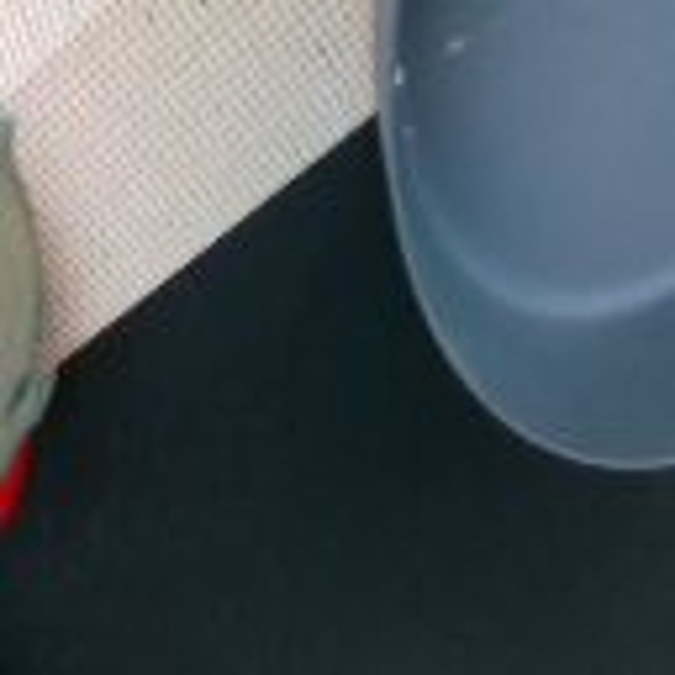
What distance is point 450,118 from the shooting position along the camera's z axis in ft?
0.464

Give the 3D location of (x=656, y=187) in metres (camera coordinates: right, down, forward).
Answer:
(0.073, -0.027, 0.148)

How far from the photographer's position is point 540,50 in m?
0.137

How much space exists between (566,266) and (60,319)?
0.407 feet

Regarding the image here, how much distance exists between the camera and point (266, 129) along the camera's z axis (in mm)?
143

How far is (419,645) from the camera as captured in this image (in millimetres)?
198

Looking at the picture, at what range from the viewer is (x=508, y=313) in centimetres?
15.5

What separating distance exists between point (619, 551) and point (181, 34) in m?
0.154

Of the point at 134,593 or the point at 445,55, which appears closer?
the point at 445,55

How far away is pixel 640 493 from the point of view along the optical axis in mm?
177

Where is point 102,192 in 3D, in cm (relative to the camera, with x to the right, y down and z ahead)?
(-5.4, -2.6, 14.9)

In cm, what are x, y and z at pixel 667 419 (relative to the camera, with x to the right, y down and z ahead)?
(7.8, 1.3, 15.2)

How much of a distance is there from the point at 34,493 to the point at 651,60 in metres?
0.175

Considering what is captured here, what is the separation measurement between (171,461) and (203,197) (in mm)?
58

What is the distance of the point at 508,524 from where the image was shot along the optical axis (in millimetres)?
181

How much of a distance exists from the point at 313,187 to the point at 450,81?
35 millimetres

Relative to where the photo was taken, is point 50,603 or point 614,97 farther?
point 50,603

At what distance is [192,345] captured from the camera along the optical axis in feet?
0.536

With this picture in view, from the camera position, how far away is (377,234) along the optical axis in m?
0.152
